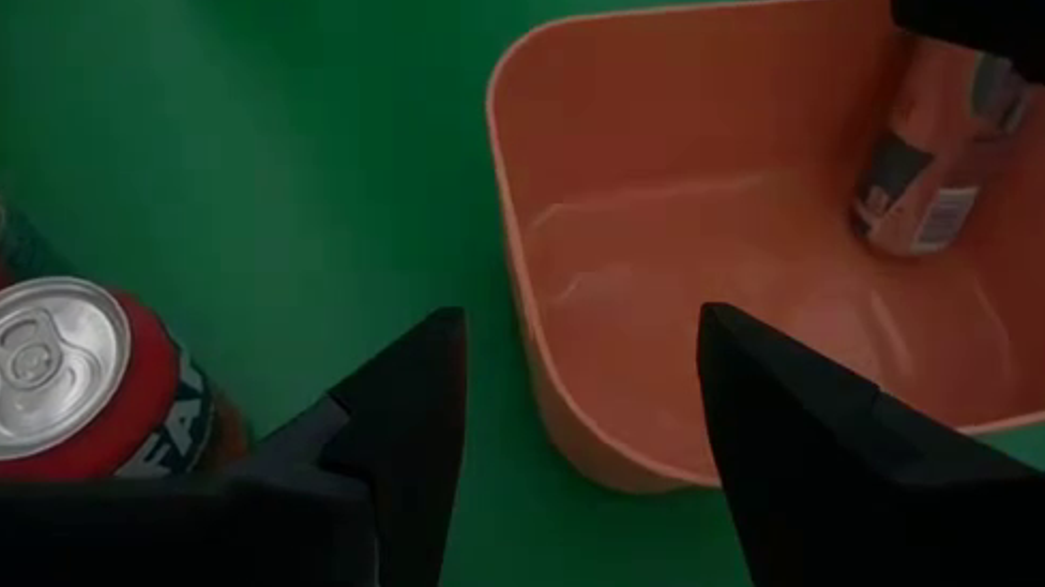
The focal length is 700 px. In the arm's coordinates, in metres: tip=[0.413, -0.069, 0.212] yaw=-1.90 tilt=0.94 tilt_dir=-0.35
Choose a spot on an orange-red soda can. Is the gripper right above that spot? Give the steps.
Orange-red soda can: pixel (924, 148)
Where the gripper would land: (505, 544)
Gap right in the image ≈ 0.188 m
Gap up in the image ≈ 0.156 m
Image right, in the arm's axes = (cos(yaw), sin(yaw)) = (cos(-1.90), sin(-1.90)) = (-0.323, -0.946)
Image up, in the arm's axes = (-sin(yaw), cos(yaw)) = (0.946, -0.323)
Move = gap right * image right + gap up * image up = 0.188 * (-0.323, -0.946) + 0.156 * (0.946, -0.323) = (0.087, -0.228) m
Target = tip + move = (0.413, -0.069) + (0.087, -0.228) = (0.500, -0.297) m
Length of the move = sqrt(0.087^2 + (-0.228)^2) = 0.244 m
Lined up (within 0.02 m)? 0.244 >= 0.02, so no
